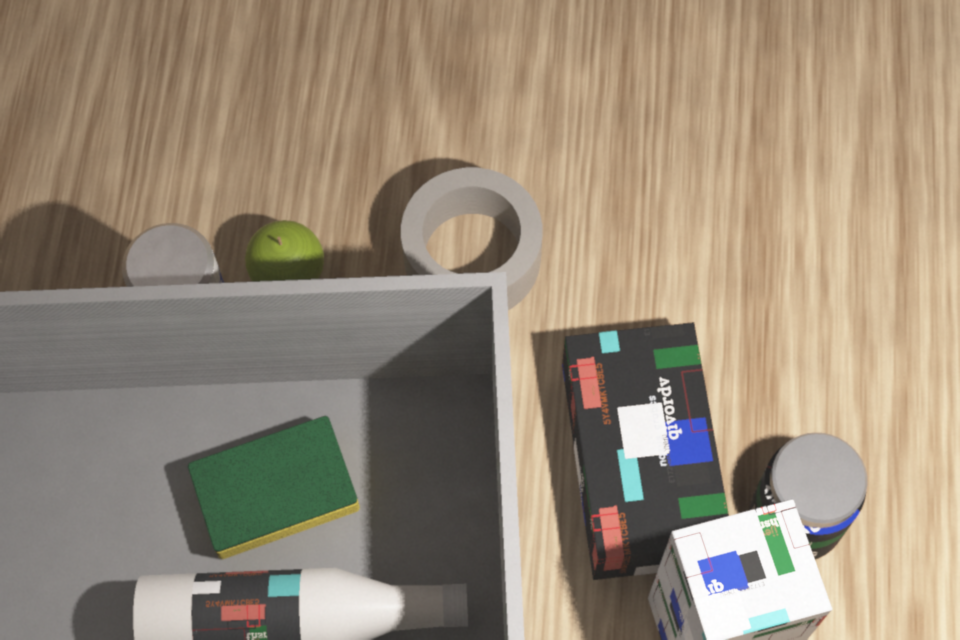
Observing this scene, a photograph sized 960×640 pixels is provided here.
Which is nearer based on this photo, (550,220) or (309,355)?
(309,355)

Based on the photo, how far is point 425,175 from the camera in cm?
136.5

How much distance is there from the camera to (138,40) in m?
1.416

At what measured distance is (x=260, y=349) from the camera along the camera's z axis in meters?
1.230

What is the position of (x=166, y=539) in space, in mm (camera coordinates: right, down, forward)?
(-232, 163, 1246)

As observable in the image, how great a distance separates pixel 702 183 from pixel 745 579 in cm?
41.3

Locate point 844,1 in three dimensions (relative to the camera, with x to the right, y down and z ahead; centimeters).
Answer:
(30.9, -27.0, 142.5)

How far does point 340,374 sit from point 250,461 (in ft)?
0.325

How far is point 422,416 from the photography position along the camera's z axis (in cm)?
128.2

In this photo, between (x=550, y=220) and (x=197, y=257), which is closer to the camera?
(x=197, y=257)

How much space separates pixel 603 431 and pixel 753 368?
0.155 meters

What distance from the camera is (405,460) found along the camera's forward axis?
1.268 meters

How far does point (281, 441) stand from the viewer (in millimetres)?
1246

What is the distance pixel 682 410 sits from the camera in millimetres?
1219

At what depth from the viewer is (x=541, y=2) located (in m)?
1.427

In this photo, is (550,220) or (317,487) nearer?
(317,487)

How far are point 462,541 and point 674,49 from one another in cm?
45.9

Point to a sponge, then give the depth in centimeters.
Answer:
(273, 487), 123.2 centimeters
